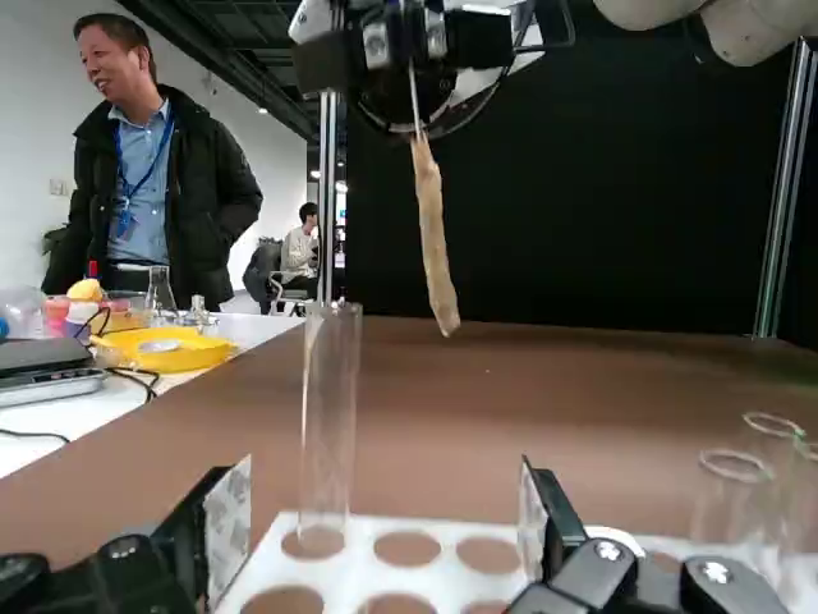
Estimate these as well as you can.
Q: How far sideways, vertically and forward or back is the test tube at (334, 325) from the tool tip?
(A) left by 1.9 cm, then down by 4.4 cm, then forward by 2.2 cm (B) left by 1.9 cm, then up by 4.4 cm, then forward by 2.2 cm
A: (B) left by 1.9 cm, then up by 4.4 cm, then forward by 2.2 cm
